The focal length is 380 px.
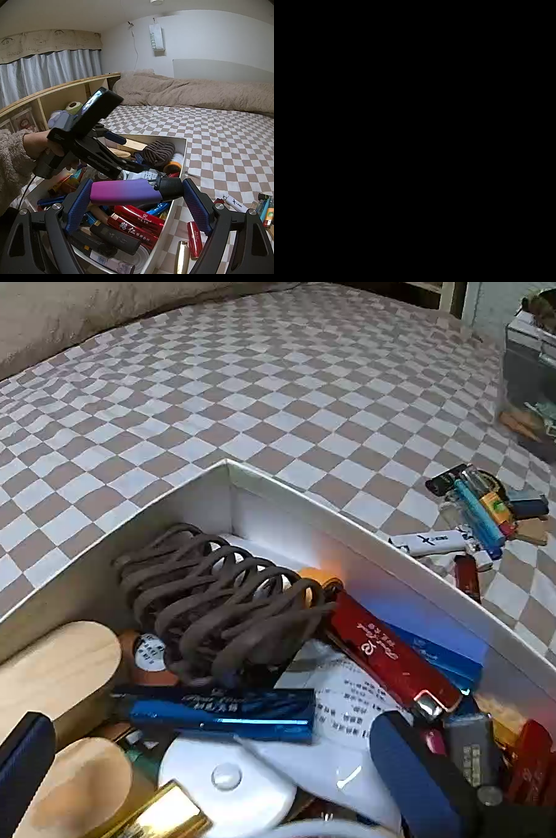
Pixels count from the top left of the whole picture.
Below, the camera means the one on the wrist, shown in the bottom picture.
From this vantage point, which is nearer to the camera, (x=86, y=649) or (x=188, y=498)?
(x=86, y=649)

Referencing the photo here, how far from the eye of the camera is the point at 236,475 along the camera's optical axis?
0.19 metres

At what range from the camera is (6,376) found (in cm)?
56.1

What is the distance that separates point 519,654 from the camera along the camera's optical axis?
0.14 meters

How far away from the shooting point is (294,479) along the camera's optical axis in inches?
14.42

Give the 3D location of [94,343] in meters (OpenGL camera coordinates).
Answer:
(-0.360, 0.480, -0.646)

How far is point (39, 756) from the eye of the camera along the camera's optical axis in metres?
0.08

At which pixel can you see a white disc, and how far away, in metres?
(225, 783), 0.114 metres

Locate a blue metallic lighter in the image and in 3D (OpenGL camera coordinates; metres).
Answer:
(219, 714), at (-0.020, -0.055, -0.125)

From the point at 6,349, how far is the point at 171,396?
443mm

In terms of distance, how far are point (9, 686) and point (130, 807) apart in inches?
2.84

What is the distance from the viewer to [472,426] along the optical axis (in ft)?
1.60

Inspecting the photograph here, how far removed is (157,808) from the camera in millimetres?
101

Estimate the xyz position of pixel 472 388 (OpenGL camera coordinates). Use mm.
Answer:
(374, 324, -590)

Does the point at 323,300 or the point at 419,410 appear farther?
the point at 323,300

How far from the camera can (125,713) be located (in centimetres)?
13.4

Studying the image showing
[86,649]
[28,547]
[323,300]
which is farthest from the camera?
[323,300]

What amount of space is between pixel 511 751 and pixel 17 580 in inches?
14.53

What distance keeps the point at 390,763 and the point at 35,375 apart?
80.2cm
